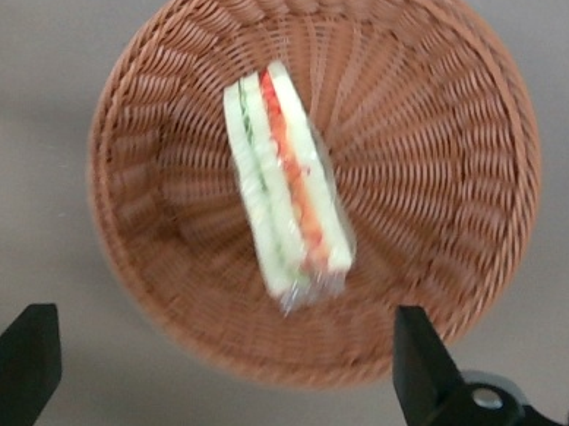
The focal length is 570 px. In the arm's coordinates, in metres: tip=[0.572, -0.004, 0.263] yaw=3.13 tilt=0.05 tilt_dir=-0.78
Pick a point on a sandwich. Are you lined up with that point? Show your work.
Sandwich: at (287, 188)
Going straight down, the gripper lands at: (261, 184)
Error right in the picture ≈ 0.015 m
Error up in the picture ≈ -0.002 m
Picture right, in the arm's axes = (cos(yaw), sin(yaw)) = (cos(3.13), sin(3.13)) = (-1.000, 0.012)
Picture up, in the arm's axes = (-sin(yaw), cos(yaw)) = (-0.012, -1.000)
Move = error right * picture right + error up * picture up = 0.015 * (-1.000, 0.012) + (-0.002) * (-0.012, -1.000) = (-0.015, 0.002) m
Goal = tip + move = (0.572, -0.004) + (-0.015, 0.002) = (0.557, -0.002) m
Length of the move = sqrt((-0.015)^2 + 0.002^2) = 0.015 m
Lined up (within 0.02 m)? 0.015 < 0.02, so yes
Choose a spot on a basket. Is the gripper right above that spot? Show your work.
Basket: at (445, 87)
Going straight down, the gripper lands at: (261, 184)
Error right in the picture ≈ 0.125 m
Error up in the picture ≈ 0.051 m
Picture right, in the arm's axes = (cos(yaw), sin(yaw)) = (cos(3.13), sin(3.13)) = (-1.000, 0.012)
Picture up, in the arm's axes = (-sin(yaw), cos(yaw)) = (-0.012, -1.000)
Move = error right * picture right + error up * picture up = 0.125 * (-1.000, 0.012) + 0.051 * (-0.012, -1.000) = (-0.126, -0.049) m
Goal = tip + move = (0.572, -0.004) + (-0.126, -0.049) = (0.446, -0.053) m
Length of the move = sqrt((-0.126)^2 + (-0.049)^2) = 0.135 m
Lined up (within 0.02 m)? 0.135 >= 0.02, so no
